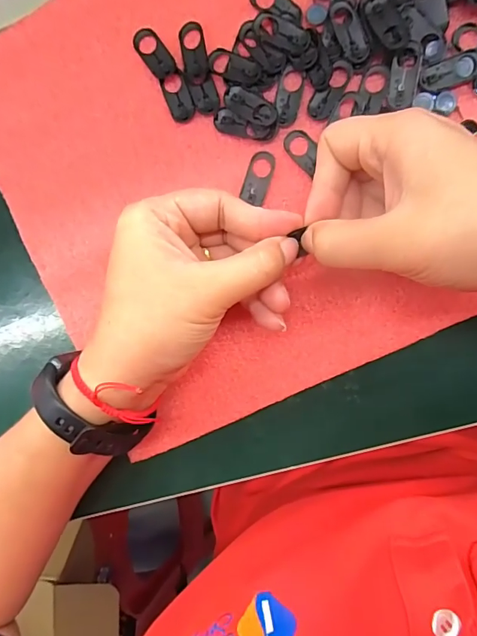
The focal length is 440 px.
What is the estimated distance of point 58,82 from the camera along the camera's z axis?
0.269 meters

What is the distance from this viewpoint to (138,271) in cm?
19.6

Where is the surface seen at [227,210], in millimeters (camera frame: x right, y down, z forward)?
(-5, -51, 213)

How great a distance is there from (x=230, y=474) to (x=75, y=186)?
19.6cm

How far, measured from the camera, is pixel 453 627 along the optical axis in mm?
170

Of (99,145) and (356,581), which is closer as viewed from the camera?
(356,581)

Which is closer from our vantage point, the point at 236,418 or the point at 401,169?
the point at 401,169

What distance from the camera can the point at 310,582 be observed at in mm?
205

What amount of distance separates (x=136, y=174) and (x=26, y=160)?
2.75 inches

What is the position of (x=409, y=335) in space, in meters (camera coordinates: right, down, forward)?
(0.093, 0.010, 0.238)

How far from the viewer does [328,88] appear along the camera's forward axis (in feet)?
0.786

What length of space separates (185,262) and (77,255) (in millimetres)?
103

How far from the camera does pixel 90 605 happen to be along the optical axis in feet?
1.702

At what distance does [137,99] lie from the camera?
260 mm

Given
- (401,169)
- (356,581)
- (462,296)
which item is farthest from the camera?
(462,296)

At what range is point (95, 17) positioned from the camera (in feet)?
0.863

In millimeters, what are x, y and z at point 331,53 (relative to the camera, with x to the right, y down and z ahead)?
(49, -137, 236)

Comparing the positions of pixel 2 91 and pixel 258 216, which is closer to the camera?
pixel 258 216

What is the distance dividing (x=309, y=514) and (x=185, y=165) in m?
0.216

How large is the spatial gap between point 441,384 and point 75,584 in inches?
19.52

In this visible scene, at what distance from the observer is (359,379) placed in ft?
0.824

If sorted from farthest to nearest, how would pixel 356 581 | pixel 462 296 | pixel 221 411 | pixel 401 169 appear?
pixel 221 411, pixel 462 296, pixel 356 581, pixel 401 169

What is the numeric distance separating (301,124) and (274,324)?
113 mm
